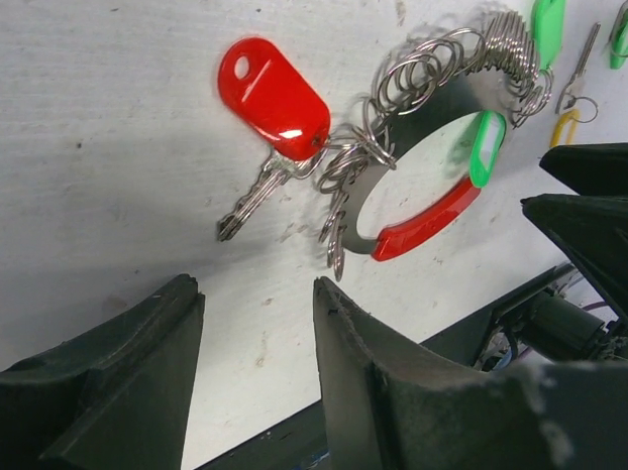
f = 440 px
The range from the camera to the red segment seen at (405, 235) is 22.1 cm.
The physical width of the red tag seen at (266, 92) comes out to 2.2 cm.
